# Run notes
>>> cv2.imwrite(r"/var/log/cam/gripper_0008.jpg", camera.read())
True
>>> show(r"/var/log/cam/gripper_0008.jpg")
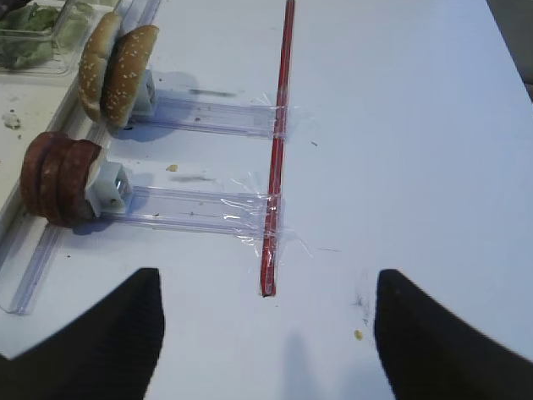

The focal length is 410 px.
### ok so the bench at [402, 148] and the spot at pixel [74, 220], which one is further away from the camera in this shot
bench at [402, 148]

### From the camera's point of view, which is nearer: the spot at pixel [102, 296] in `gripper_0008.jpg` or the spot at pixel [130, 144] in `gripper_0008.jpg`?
spot at pixel [102, 296] in `gripper_0008.jpg`

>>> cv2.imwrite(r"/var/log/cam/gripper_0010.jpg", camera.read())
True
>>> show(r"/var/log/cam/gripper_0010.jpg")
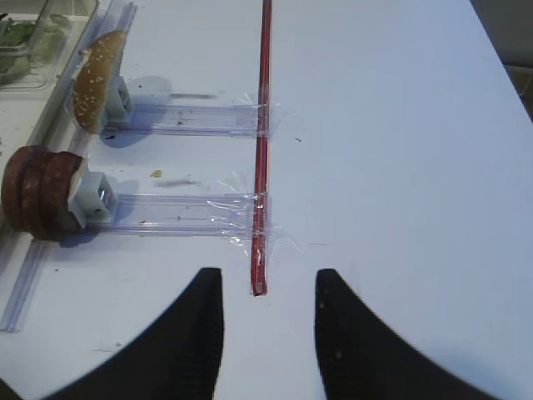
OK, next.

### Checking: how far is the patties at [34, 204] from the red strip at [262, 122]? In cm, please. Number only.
20.8

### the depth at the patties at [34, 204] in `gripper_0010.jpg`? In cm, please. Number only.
27.9

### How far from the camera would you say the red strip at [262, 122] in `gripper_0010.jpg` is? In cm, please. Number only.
40.0

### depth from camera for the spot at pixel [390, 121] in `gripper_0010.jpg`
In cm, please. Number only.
40.6

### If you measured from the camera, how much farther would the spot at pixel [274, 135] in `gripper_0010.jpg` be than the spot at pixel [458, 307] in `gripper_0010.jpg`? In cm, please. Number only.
9.0

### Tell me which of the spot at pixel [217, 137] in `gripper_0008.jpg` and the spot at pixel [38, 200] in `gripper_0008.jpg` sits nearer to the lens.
spot at pixel [38, 200] in `gripper_0008.jpg`

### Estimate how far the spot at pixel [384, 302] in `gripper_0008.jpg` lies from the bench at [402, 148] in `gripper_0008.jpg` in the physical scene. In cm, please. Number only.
30.9

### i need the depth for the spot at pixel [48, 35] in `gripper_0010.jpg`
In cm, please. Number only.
44.9

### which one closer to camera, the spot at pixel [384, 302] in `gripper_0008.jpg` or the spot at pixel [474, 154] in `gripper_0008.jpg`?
spot at pixel [384, 302] in `gripper_0008.jpg`

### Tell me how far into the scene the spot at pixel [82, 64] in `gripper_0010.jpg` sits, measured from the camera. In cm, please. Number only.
33.5

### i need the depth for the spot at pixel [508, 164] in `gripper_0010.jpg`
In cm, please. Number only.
38.0

